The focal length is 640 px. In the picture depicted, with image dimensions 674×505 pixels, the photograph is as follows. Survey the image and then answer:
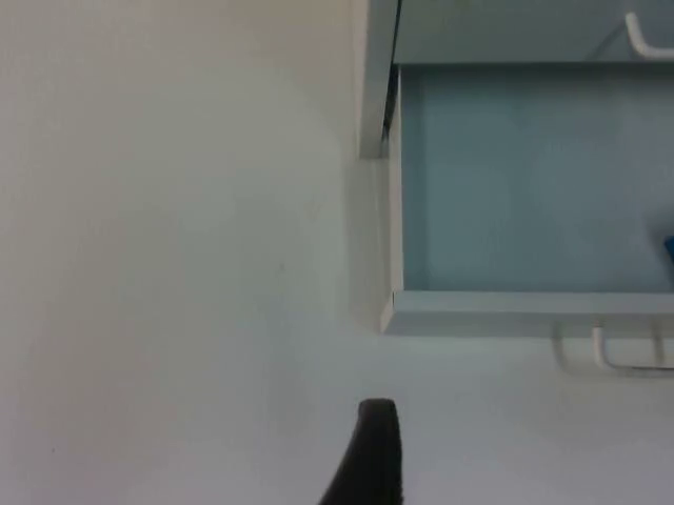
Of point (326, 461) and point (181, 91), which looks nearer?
point (326, 461)

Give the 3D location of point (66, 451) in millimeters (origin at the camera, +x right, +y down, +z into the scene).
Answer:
(-161, 110, 383)

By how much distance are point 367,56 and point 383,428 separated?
0.294 metres

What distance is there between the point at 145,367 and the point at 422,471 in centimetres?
18.0

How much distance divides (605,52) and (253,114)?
24.4 centimetres

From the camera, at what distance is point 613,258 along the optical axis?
425 millimetres

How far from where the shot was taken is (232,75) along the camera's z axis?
499 mm

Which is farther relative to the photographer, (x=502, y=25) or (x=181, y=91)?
(x=181, y=91)

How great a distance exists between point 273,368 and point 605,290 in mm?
218

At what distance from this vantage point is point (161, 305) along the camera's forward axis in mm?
421

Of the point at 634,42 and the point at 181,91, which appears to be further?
the point at 181,91

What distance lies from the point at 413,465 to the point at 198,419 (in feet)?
0.431

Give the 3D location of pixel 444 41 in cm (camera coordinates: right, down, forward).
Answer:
(5.7, -12.2, 35.7)

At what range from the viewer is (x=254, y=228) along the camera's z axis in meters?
0.445

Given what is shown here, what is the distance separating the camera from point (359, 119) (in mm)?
427

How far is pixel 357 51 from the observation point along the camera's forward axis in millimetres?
429

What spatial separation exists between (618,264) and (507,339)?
0.089 metres

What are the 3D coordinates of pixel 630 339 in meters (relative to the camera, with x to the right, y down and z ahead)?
(0.183, 0.048, 0.412)

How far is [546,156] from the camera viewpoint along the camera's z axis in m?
0.441

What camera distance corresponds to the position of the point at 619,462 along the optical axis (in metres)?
0.385

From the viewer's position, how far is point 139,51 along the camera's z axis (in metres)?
0.507
